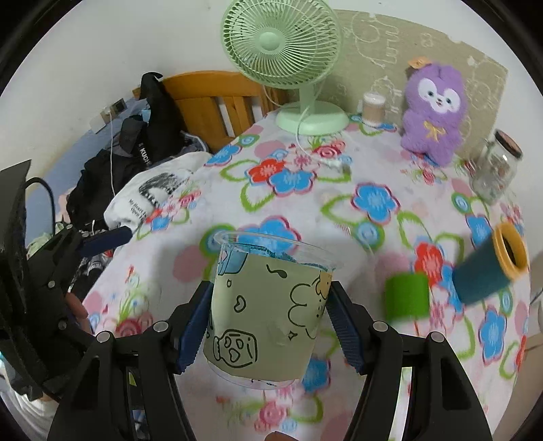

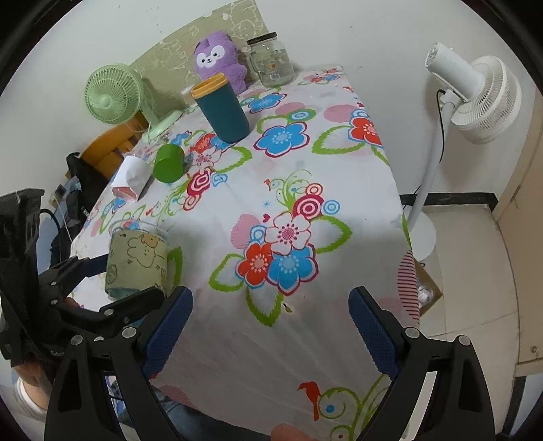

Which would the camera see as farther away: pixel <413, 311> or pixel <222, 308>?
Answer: Pixel <222, 308>.
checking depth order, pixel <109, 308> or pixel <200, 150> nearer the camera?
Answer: Pixel <109, 308>.
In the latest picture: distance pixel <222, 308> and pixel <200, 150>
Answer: 28.7 centimeters.
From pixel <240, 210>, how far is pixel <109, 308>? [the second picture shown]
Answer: 15.6 centimeters.
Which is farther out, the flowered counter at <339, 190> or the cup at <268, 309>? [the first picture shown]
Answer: The flowered counter.
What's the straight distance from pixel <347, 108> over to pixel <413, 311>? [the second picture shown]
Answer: 29.3 centimeters.
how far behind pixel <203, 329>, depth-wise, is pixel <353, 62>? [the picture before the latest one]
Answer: 24.5 centimeters.
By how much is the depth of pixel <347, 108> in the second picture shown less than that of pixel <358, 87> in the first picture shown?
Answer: 11.6 centimeters.
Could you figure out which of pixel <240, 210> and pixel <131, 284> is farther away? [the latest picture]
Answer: Pixel <240, 210>.
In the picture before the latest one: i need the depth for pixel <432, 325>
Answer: 17.1 centimeters.
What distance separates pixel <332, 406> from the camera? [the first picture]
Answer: 15.0 centimeters.
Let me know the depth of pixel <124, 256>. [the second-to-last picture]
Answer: 29.5 centimeters.
